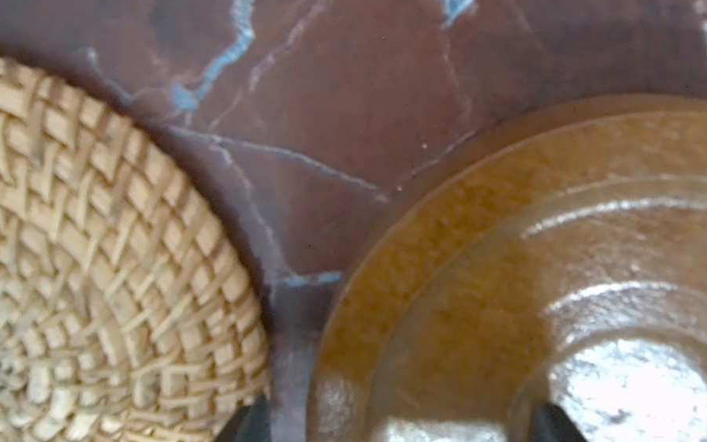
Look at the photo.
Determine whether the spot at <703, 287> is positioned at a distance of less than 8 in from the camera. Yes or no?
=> yes
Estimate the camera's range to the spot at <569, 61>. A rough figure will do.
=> Roughly 8 cm from the viewpoint.
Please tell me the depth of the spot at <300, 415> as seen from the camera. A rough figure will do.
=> Its depth is about 11 cm.
